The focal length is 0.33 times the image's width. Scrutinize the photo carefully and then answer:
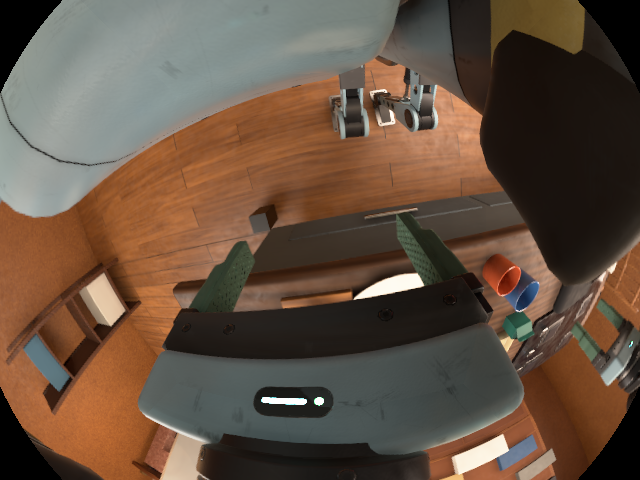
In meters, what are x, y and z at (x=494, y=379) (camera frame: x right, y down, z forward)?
(0.039, 0.031, 0.029)

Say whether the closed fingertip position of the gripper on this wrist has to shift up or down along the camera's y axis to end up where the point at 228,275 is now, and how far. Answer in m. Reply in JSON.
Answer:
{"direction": "down", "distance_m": 0.023}

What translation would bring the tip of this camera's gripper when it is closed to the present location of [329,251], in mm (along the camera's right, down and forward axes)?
(28, 36, 484)

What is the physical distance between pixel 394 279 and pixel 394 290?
1.08 inches

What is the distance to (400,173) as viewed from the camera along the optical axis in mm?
1043

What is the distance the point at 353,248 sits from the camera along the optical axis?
2.041 feet

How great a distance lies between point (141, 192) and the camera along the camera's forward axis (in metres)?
1.13

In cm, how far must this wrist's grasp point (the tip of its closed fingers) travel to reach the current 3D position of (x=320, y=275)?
24.4

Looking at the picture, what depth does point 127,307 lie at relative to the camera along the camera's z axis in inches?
54.43

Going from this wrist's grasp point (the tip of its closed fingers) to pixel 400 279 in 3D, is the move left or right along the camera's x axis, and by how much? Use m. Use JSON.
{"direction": "right", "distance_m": 0.145}

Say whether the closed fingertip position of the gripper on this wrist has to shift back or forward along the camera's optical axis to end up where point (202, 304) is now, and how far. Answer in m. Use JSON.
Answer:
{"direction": "back", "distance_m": 0.058}

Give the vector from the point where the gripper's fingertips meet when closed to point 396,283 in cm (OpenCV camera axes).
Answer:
(13.9, 8.0, 21.2)

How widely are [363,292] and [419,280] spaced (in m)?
0.11

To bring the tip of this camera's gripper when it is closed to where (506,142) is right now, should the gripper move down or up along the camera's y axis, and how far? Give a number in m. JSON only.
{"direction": "up", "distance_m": 0.017}

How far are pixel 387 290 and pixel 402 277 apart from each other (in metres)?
0.04

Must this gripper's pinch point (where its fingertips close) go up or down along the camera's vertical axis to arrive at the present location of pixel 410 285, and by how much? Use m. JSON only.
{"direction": "down", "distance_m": 0.086}

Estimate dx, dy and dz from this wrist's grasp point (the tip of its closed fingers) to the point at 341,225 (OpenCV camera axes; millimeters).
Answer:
(82, -55, 656)

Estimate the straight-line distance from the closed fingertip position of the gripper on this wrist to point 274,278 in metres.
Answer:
0.27

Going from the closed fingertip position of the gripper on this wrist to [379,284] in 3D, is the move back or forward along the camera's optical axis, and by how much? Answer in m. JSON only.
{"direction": "forward", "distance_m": 0.213}

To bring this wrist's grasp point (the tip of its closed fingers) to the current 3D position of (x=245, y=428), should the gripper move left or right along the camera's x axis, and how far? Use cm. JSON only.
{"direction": "left", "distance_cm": 1.8}
